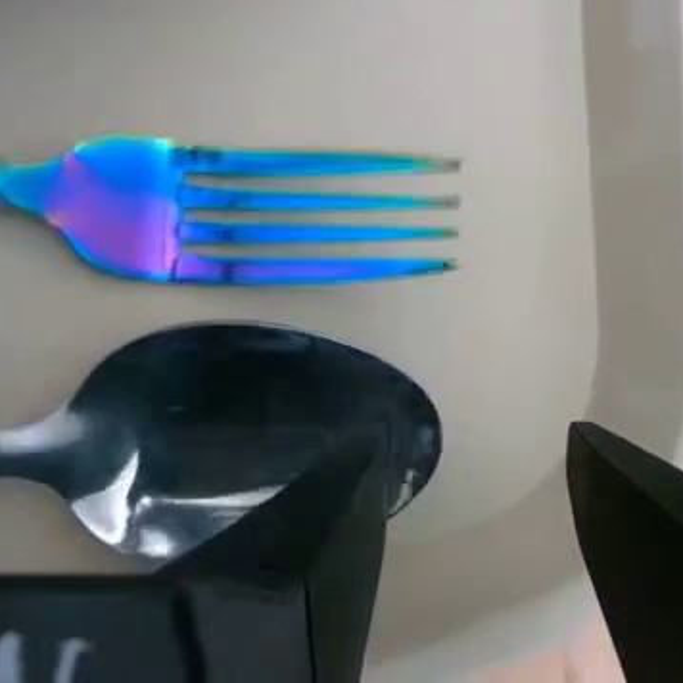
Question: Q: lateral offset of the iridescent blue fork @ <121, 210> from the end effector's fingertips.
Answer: 59 mm left

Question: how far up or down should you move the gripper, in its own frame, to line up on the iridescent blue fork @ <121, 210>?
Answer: 40 mm up

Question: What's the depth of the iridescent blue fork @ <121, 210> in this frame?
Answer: 102 mm

